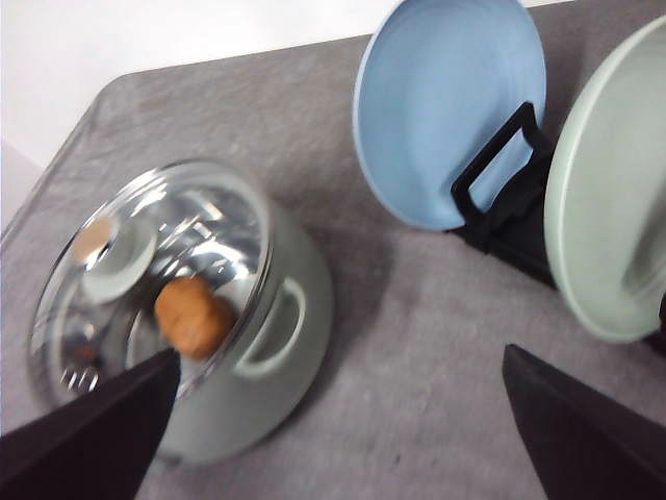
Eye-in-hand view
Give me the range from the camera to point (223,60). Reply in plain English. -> In this image, the depth of point (223,60) is roughly 80.3 cm.
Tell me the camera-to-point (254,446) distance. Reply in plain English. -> Point (254,446) appears at a camera distance of 42.5 cm.
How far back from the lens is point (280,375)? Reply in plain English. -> Point (280,375) sits 35.9 cm from the camera.
